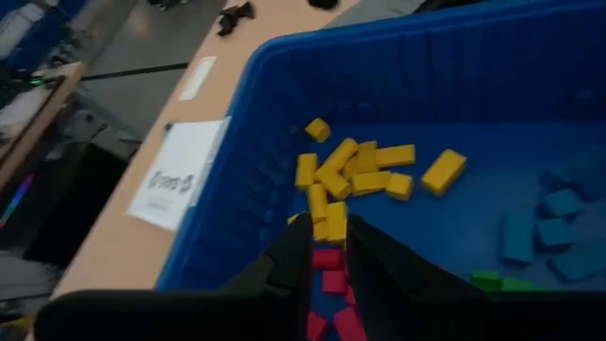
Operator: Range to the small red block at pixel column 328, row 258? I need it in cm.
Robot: 45.8 centimetres
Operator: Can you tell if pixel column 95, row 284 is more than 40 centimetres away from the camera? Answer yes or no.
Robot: yes
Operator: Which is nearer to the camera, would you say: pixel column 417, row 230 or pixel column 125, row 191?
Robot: pixel column 417, row 230
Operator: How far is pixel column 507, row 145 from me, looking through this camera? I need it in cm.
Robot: 43.9 centimetres
